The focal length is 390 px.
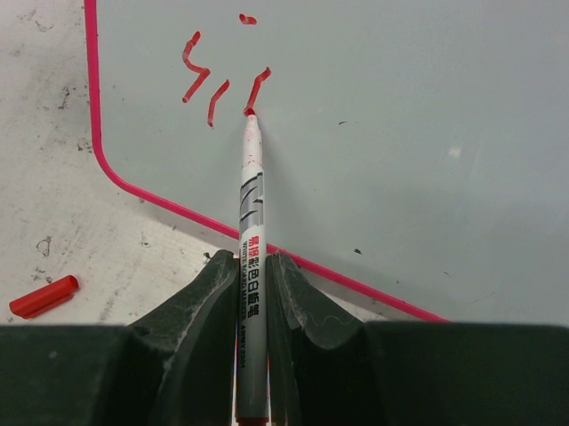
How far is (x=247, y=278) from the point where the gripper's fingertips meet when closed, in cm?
1.7

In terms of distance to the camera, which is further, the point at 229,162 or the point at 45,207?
the point at 45,207

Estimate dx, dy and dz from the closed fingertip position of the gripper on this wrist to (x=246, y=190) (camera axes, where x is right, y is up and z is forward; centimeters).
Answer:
(-0.3, 2.7, 0.3)

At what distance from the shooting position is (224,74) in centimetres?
16.8

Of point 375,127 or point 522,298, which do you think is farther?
point 522,298

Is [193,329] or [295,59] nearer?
[193,329]

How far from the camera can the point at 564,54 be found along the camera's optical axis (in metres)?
0.131

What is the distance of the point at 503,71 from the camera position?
5.43 inches

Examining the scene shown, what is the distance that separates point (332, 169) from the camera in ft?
0.581

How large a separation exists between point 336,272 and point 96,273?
0.157 meters

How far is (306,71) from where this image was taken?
0.157 meters

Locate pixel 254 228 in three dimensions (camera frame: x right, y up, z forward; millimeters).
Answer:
(-11, -6, 145)

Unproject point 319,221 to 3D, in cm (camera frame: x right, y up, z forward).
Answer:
(1.7, -0.4, 19.3)

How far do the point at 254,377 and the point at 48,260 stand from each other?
0.678ft

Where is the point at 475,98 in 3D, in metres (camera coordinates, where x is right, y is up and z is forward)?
(0.070, 0.042, 0.145)

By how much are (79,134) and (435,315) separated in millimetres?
270

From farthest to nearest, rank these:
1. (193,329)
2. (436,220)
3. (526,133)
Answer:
(436,220), (526,133), (193,329)

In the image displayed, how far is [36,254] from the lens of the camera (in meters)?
0.253

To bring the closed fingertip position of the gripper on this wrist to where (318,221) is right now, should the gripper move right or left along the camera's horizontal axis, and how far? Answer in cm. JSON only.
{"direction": "right", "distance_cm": 2.9}

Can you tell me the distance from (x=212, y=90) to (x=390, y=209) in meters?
0.097

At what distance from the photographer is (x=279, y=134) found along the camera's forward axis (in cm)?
17.5

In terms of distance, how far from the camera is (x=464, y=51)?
13.8 cm

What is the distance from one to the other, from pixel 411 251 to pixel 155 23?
156mm

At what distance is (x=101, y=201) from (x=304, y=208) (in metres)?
0.155

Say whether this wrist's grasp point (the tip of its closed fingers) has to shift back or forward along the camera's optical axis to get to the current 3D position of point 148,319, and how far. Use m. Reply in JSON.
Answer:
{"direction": "back", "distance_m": 0.069}

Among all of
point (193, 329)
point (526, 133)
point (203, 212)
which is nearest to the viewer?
point (193, 329)

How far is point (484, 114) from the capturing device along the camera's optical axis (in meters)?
0.147
